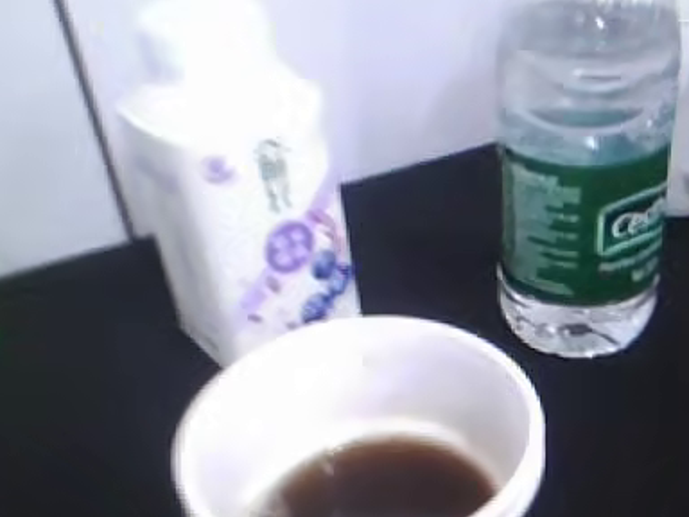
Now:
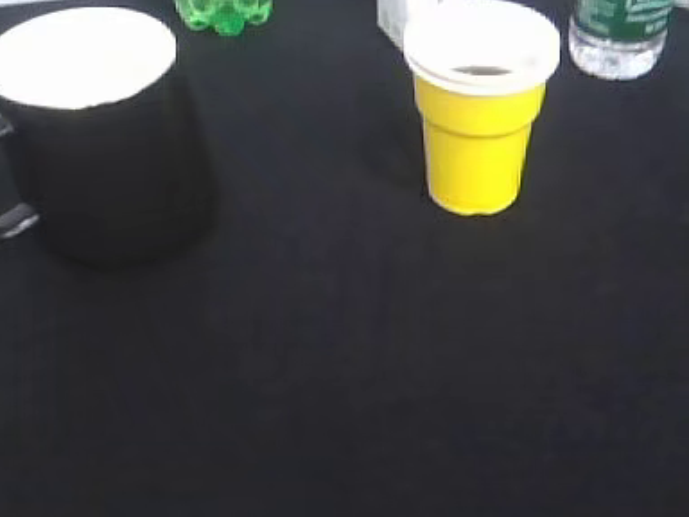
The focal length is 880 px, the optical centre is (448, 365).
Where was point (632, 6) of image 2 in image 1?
[606, 248]
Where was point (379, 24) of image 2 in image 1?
[181, 326]
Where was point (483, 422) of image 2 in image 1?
out of view
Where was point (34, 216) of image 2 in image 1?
out of view
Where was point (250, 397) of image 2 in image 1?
out of view
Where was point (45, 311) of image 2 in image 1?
out of view
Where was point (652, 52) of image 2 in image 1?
[645, 308]
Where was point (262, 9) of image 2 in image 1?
out of view
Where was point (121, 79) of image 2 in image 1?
out of view
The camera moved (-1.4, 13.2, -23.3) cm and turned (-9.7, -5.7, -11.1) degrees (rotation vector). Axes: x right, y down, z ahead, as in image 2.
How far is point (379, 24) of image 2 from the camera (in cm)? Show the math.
Same point in image 1: (181, 326)
Lens distortion: small
Corrected for the turn = (181, 326) rotated by (9.7, 5.7, 11.1) degrees = (295, 135)
Disparity in y = 135 − 24 = 111 px
Pixels from centre = 135 − 365 = -230 px
Depth = (focal length × move down − pixels from centre × move ahead) ÷ disparity = (880 × 13.2 − (-230) × (-23.3)) ÷ 111 = (11616 − 5359) ÷ 111 = 6257 ÷ 111 = 56.4 cm
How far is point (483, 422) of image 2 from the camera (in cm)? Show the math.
Same point in image 1: out of view, so can't triangulate
Depth ≈ 36.1 cm
